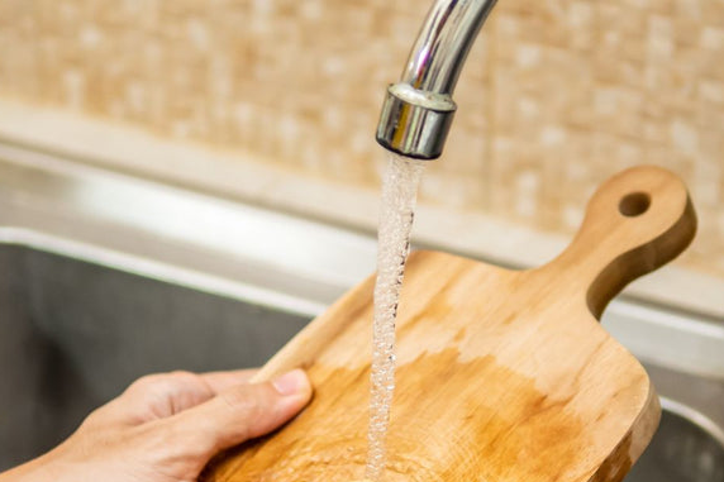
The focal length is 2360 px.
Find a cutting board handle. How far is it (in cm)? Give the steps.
Pixel: (624, 235)
Edges: (562, 289), (682, 184)
Span in pixels = √((682 - 562)² + (289 - 184)²) = 159 px
Actual span ≈ 7.3 cm
Distance = focal length × actual span / span in pixels = 2360 × 7.3 / 159 = 108.4 cm
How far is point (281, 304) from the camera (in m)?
1.24
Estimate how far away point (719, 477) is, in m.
1.14
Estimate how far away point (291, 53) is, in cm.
127.4
